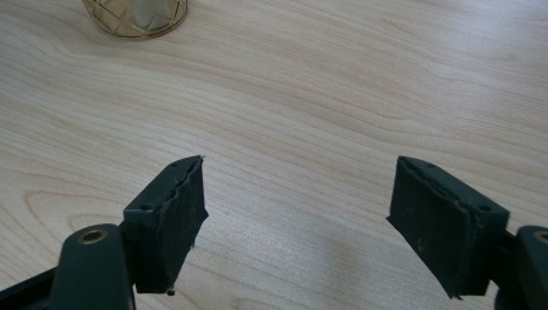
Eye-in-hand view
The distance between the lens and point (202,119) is 16.7 cm.
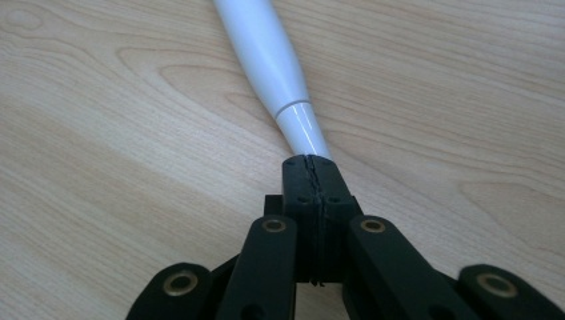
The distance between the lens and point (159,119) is 13.8 cm.
